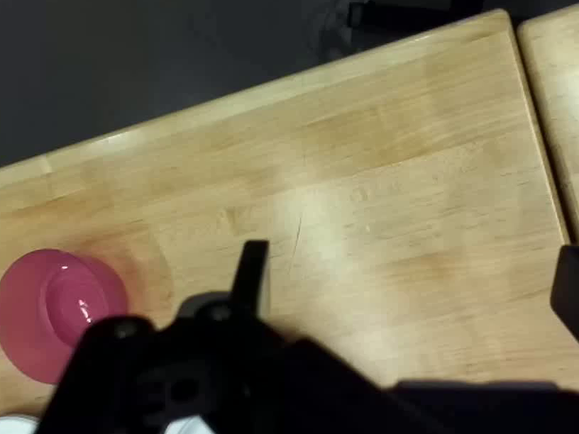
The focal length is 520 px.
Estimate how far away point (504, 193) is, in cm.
41.5
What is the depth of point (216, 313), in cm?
11.2
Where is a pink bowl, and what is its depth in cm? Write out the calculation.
Location: (61, 290)
Edge pixels: (4, 352), (96, 260)
Size in the image = sqrt((96 - 4)^2 + (352 - 260)^2) = 130 px
Physical size ≈ 11.8 cm
Distance from the camera = focal length * physical size / size in the image = 520 * 11.8 / 130 = 47.2 cm
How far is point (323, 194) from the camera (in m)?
0.445
